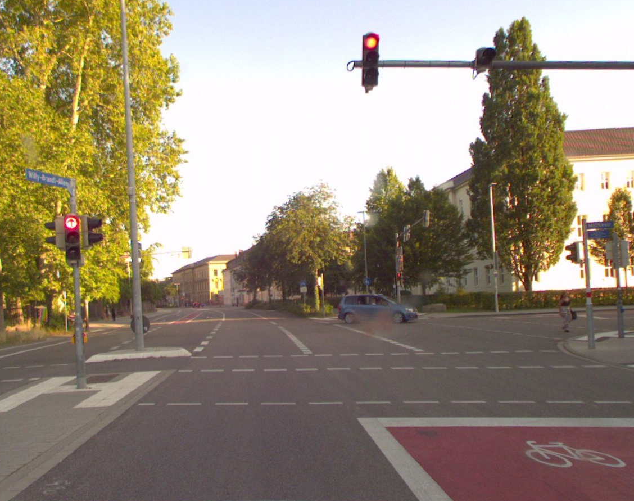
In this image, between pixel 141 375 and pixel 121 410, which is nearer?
pixel 121 410

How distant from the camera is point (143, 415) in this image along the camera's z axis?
6901mm

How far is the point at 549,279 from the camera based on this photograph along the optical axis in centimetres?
5477

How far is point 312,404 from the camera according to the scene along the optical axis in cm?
777

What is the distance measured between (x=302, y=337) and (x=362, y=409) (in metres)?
14.2

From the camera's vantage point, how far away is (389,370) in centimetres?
1169

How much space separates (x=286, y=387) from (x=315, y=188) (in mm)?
35617

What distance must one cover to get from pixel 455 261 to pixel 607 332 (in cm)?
2437

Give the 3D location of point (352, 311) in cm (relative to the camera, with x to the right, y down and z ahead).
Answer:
(178, 342, 3079)

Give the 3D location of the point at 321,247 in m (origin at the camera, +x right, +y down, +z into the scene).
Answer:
(0.03, -0.21, 44.83)

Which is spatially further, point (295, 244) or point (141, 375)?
point (295, 244)

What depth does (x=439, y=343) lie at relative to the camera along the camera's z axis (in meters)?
18.2

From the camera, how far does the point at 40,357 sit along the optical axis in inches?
660

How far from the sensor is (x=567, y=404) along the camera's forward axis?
26.6 ft

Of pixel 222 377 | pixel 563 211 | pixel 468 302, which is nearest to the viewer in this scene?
pixel 222 377

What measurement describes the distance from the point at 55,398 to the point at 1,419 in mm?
1516

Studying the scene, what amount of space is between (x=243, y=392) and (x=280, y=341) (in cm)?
1111

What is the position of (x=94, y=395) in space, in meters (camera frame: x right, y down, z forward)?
(-3.75, 2.37, 8.53)

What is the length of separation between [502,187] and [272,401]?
38.8m

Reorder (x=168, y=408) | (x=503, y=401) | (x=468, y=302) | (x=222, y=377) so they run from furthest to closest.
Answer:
(x=468, y=302) → (x=222, y=377) → (x=503, y=401) → (x=168, y=408)

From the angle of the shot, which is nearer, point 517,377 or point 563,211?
point 517,377

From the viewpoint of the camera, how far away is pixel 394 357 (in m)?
14.3

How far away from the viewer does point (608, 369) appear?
12.0 meters
